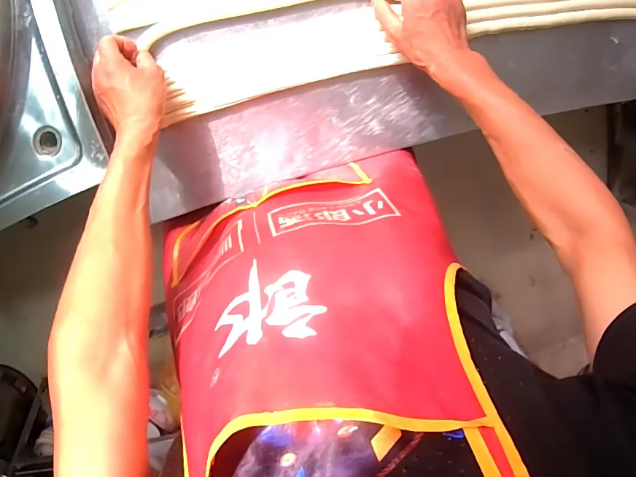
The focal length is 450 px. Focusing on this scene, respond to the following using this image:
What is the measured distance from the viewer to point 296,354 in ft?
0.741

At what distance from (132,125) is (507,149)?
38.1 centimetres

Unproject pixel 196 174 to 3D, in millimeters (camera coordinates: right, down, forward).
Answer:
(-165, -88, 588)

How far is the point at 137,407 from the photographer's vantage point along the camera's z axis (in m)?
0.308

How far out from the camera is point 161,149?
56.4cm

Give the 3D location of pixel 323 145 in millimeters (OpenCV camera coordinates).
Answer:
(7, -123, 585)

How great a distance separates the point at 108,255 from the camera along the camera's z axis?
0.352 metres

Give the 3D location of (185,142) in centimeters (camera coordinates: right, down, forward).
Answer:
(-17.6, -12.8, 56.9)

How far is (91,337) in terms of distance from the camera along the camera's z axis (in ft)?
1.019

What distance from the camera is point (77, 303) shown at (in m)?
0.325

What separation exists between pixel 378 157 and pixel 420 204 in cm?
15.1

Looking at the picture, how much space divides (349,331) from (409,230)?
0.169m

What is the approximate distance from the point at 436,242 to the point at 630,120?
1.661 m

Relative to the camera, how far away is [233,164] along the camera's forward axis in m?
0.584

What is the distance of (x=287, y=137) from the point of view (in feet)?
1.880

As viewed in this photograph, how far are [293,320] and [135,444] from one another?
0.157m

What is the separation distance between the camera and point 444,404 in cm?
21.2
